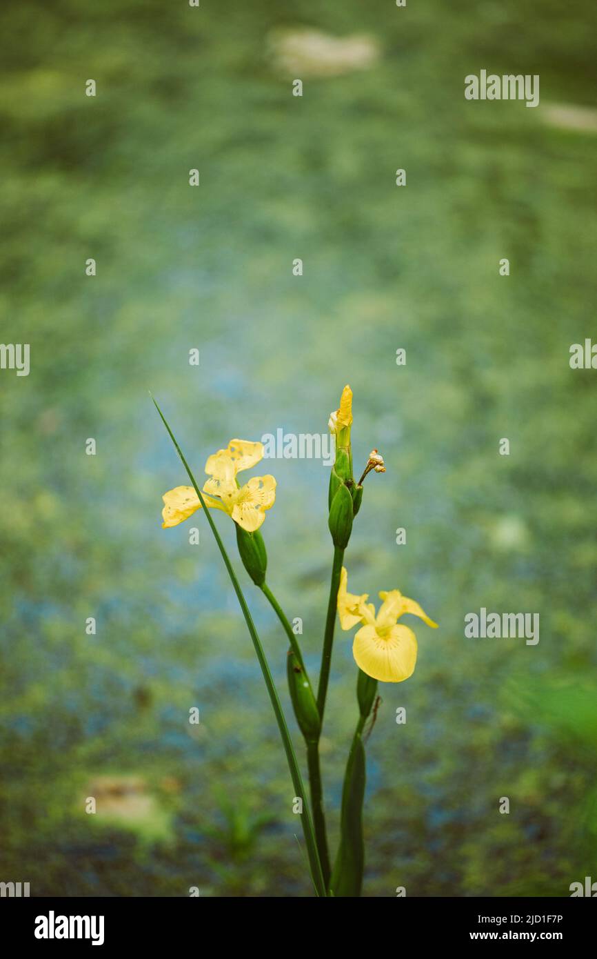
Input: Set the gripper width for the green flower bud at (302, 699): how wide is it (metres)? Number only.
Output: 0.016
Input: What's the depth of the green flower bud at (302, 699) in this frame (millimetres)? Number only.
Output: 852
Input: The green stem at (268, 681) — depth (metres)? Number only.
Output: 0.823
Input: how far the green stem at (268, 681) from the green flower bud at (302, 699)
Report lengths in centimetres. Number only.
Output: 4.1
